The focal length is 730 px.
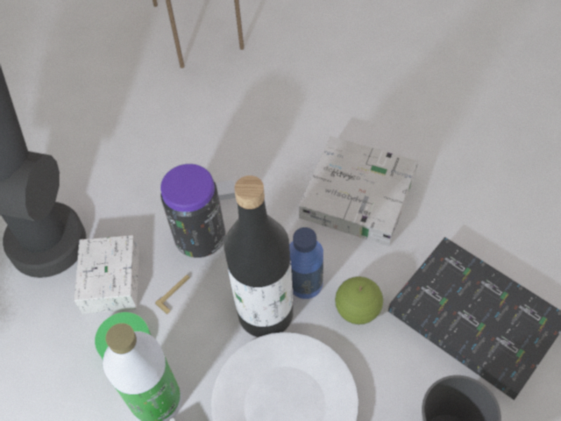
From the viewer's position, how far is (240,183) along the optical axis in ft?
2.44

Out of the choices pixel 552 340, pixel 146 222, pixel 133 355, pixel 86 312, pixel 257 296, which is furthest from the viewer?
pixel 146 222

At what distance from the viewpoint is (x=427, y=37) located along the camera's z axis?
126.4 cm

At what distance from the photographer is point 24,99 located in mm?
1222

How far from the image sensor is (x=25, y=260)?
39.81 inches

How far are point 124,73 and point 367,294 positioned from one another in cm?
59.8

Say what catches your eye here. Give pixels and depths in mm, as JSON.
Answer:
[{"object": "jar", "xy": [193, 210], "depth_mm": 938}, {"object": "book", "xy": [479, 317], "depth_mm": 950}]

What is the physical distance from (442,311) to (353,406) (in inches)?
6.87

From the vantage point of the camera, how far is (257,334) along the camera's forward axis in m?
0.96

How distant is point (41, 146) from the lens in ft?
3.82

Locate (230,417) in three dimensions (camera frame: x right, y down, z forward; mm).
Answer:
(-63, 258, 903)

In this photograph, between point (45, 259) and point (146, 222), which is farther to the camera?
point (146, 222)

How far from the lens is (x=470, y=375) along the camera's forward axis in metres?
0.93

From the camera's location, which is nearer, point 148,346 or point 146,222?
point 148,346

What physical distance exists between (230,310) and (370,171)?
28.8 centimetres

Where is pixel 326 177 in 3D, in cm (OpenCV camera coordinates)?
(6.8, -4.8, 106.8)

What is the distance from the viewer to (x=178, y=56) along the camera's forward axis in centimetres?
122.3

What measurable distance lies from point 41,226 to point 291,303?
1.151ft
